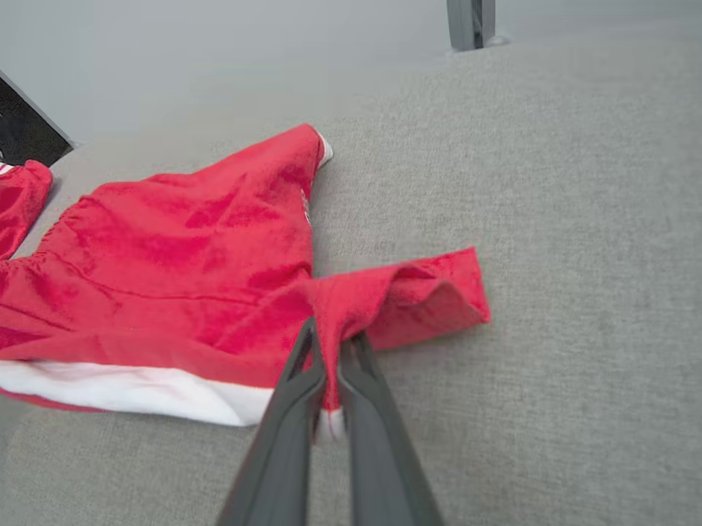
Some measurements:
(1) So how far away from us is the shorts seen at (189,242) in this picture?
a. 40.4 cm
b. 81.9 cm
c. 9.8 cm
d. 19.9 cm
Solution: d.
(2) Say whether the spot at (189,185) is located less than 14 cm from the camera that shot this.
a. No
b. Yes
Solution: a.
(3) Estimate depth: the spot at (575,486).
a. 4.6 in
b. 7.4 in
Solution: a.
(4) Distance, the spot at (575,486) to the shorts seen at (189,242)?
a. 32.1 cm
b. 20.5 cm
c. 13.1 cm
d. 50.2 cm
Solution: b.
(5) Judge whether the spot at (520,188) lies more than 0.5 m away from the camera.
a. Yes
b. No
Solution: b.
